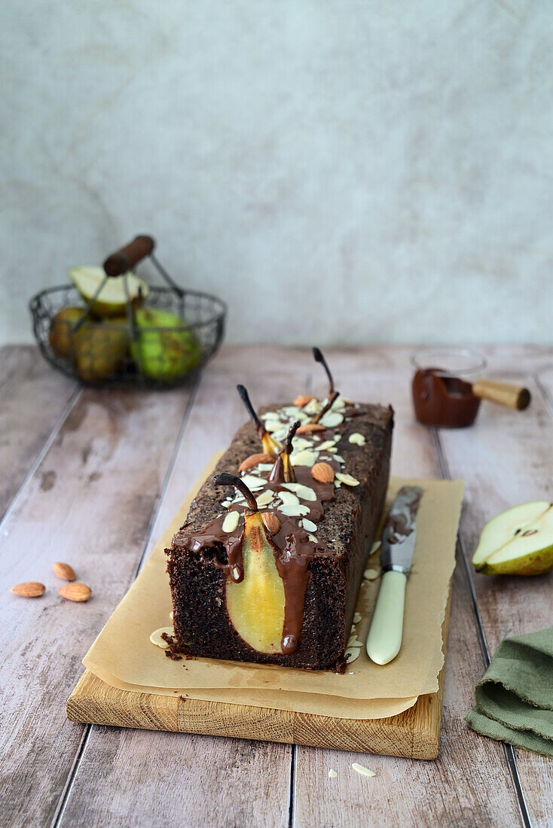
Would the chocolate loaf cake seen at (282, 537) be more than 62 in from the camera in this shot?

no

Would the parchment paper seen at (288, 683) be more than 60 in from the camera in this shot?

no

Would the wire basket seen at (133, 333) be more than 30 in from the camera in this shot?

yes

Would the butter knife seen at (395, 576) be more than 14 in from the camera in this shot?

yes

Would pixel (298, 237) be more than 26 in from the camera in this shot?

yes

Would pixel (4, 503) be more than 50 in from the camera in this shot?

no

